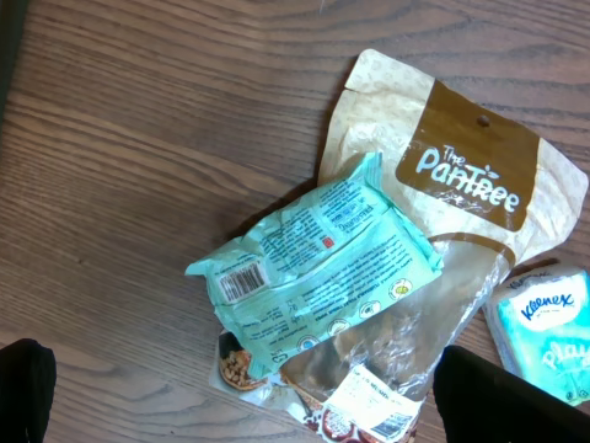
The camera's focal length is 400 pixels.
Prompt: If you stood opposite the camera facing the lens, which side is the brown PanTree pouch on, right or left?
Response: left

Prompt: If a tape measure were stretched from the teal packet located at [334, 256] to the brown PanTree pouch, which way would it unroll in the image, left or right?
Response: right

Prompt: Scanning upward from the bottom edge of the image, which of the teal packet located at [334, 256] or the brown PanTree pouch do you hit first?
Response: the teal packet

